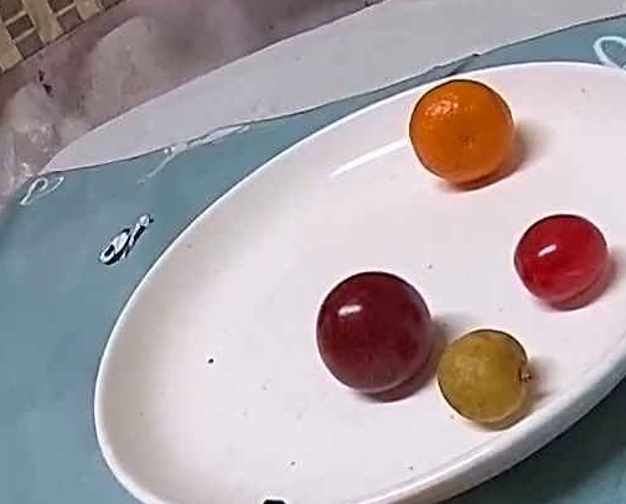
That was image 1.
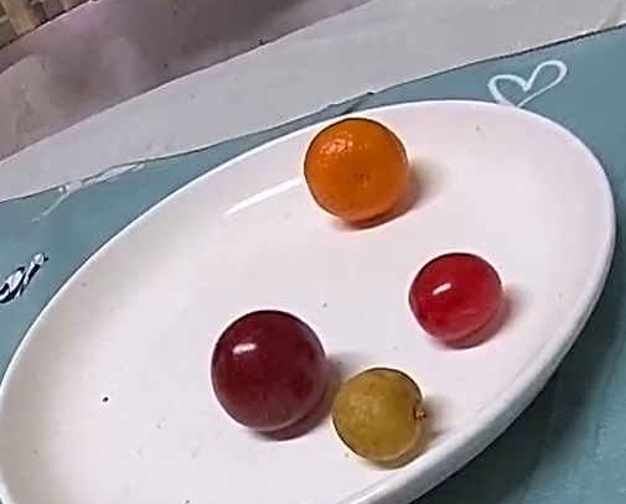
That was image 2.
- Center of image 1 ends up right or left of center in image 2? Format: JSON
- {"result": "left"}
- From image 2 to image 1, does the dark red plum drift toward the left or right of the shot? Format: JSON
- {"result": "right"}
